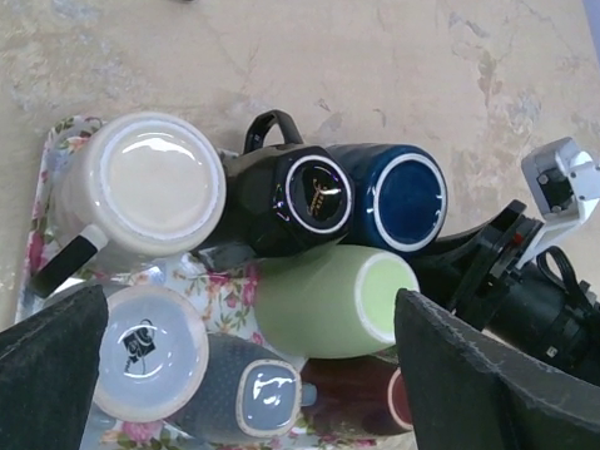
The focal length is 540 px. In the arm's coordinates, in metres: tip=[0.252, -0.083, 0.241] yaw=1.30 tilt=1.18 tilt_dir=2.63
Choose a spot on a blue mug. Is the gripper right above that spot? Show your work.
Blue mug: at (397, 177)
Spot straight below the gripper: (73, 328)
Offset right in the picture ≈ 0.187 m
Offset up in the picture ≈ 0.106 m
Picture right, in the arm's axes = (cos(yaw), sin(yaw)) = (cos(1.30), sin(1.30)) = (0.267, 0.964)
Picture up, in the arm's axes = (-sin(yaw), cos(yaw)) = (-0.964, 0.267)
Move = offset right · picture right + offset up · picture up = 0.187 · (0.267, 0.964) + 0.106 · (-0.964, 0.267) = (-0.052, 0.209) m
New position = tip + move = (0.252, -0.083) + (-0.052, 0.209) = (0.200, 0.126) m
Length of the move = √((-0.052)² + 0.209²) = 0.215 m
Lined up (within 0.02 m)? 0.215 ≥ 0.02, so no
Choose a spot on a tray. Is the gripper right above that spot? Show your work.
Tray: at (221, 291)
Spot straight below the gripper: (73, 328)
Offset right in the picture ≈ 0.100 m
Offset up in the picture ≈ 0.030 m
Picture right, in the arm's axes = (cos(yaw), sin(yaw)) = (cos(1.30), sin(1.30)) = (0.267, 0.964)
Picture up, in the arm's axes = (-sin(yaw), cos(yaw)) = (-0.964, 0.267)
Move = offset right · picture right + offset up · picture up = 0.100 · (0.267, 0.964) + 0.030 · (-0.964, 0.267) = (-0.002, 0.104) m
New position = tip + move = (0.252, -0.083) + (-0.002, 0.104) = (0.250, 0.021) m
Length of the move = √((-0.002)² + 0.104²) = 0.104 m
Lined up (within 0.02 m)? 0.104 ≥ 0.02, so no
